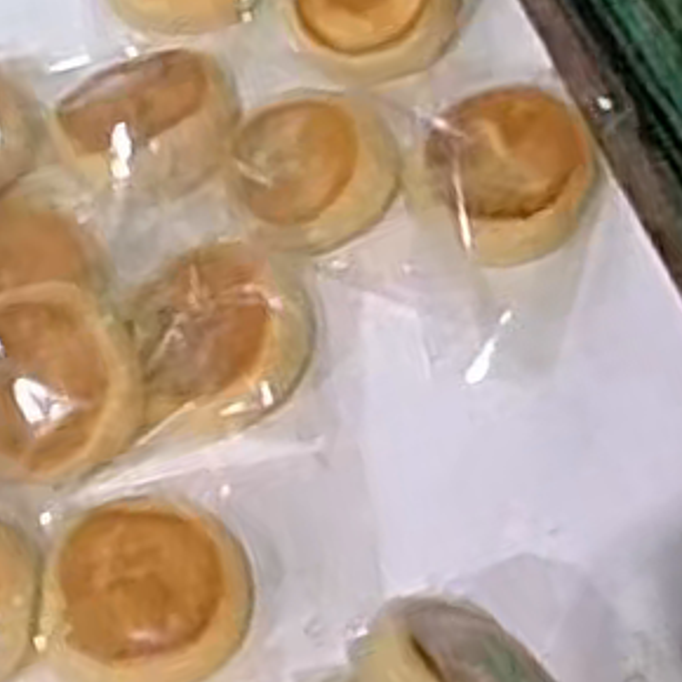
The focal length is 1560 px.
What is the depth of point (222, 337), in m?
0.780
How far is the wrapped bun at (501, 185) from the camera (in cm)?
81.8
